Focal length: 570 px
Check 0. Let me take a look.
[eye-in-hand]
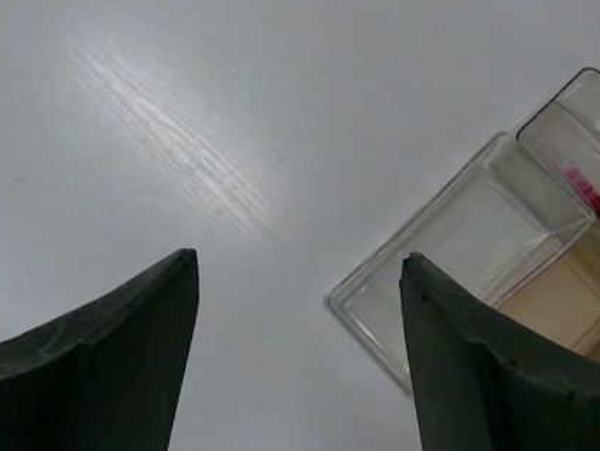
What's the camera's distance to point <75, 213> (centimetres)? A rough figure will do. 42
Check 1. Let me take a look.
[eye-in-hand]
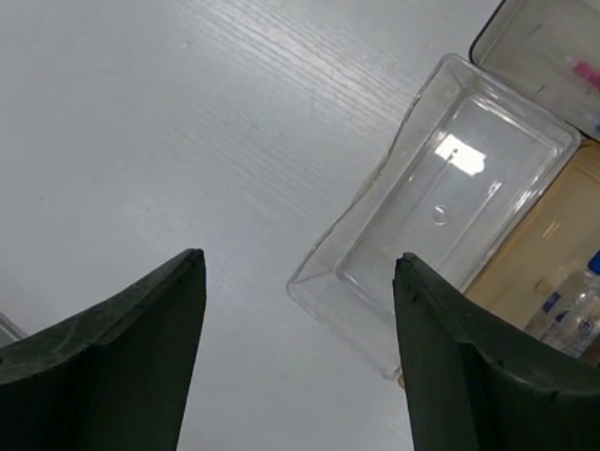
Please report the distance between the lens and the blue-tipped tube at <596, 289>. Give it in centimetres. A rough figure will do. 30
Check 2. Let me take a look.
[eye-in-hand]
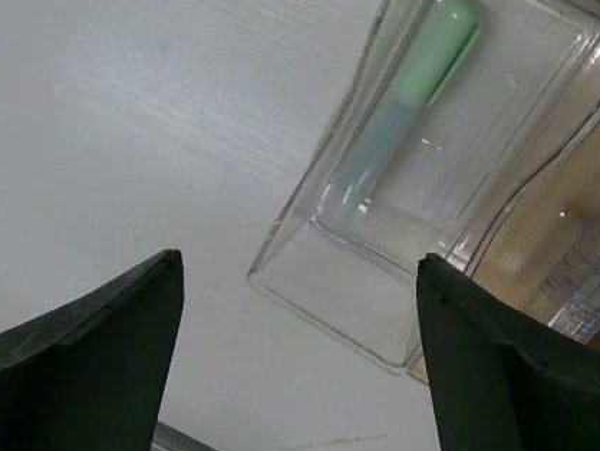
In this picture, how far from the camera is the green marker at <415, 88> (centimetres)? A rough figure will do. 25
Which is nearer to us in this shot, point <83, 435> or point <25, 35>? point <83, 435>
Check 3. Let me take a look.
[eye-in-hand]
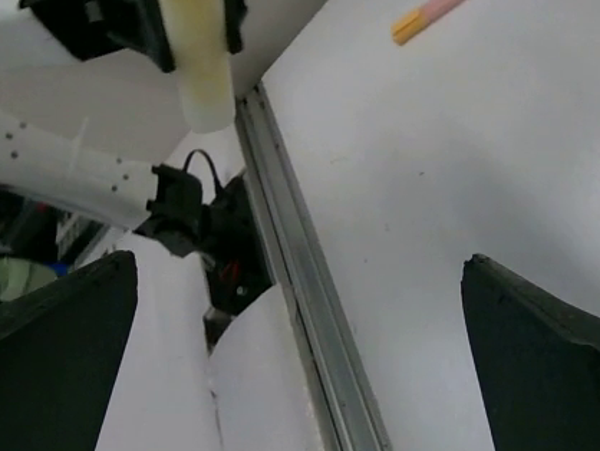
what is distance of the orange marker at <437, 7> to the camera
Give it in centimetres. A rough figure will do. 60
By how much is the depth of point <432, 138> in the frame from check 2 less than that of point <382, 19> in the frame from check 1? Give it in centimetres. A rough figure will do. 9
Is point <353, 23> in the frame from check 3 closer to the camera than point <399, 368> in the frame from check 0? No.
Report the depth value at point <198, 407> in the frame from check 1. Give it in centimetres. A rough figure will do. 43
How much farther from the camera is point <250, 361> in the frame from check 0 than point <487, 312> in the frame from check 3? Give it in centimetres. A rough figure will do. 28
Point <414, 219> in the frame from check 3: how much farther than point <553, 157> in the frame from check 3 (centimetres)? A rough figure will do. 9
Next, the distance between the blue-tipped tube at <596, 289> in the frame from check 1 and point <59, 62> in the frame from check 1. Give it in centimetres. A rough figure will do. 41
